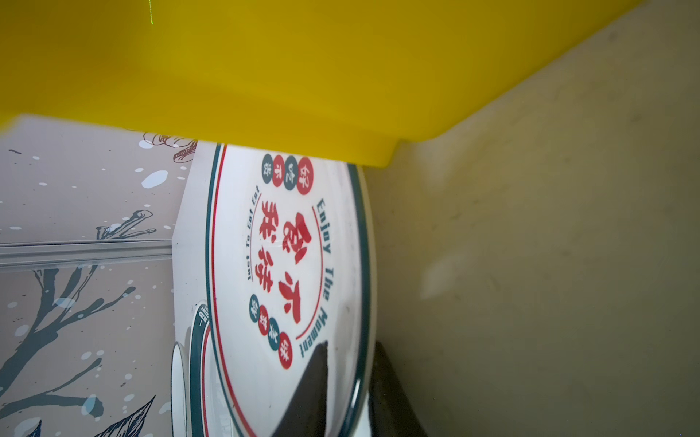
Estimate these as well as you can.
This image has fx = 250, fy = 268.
Which of the two, point 481,184 or point 399,353, is further from the camera?

point 399,353

Roughly how far is point 399,353 from point 346,397 in the actual scene? Answer in mm. Digits only.

23

what is distance of point 140,398 to the camera
Answer in mm. Digits only.

527

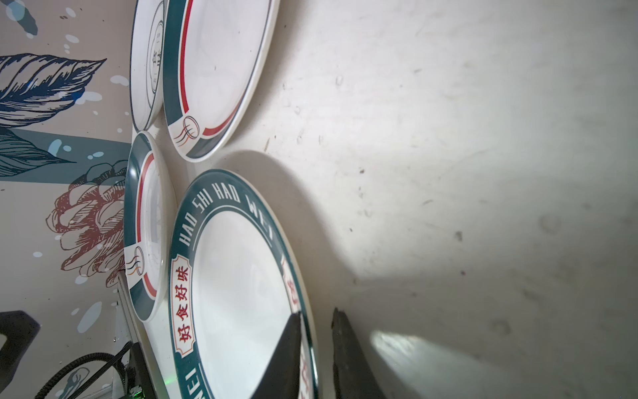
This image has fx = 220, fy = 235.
Which of the two, point 138,233 or point 394,329, is further from the camera?

point 138,233

Roughly how far is point 349,104 from point 340,191 in the actual scene? Answer in mm. Digits only.

34

what is distance of point 340,191 to the camera
Answer in mm. Digits only.

95

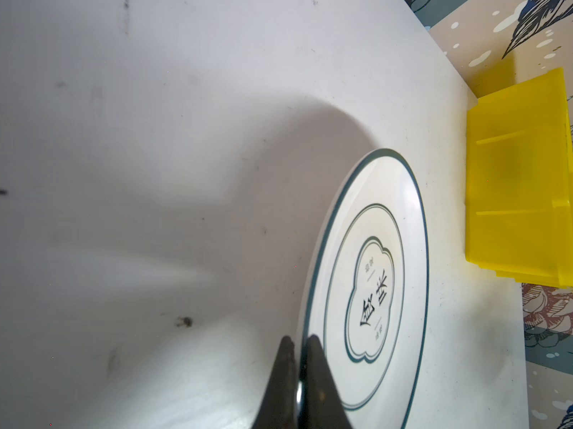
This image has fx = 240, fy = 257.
Which of the two, point 181,284 or point 424,364, is further from the camera?

point 424,364

Roughly how far is point 446,367 from point 469,281 in the actual scene? Answer in mm. Digits only.

121

what is distance of point 27,212 to the camera
Answer in mm. Digits only.

74

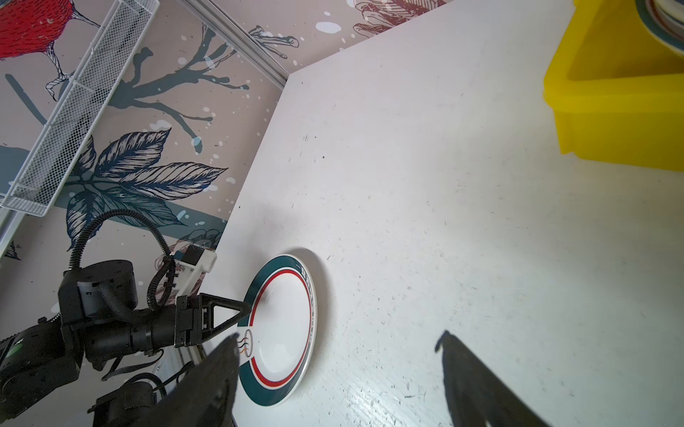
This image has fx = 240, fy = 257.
Which of the two, point 576,207 or point 75,189, is further from the camera?

point 75,189

Roughly how far is point 444,218 from point 75,189 in the actual scene? Answer in mm. Digits only.

748

what is distance of point 289,188 to the camera
Answer in mm. Digits only.

508

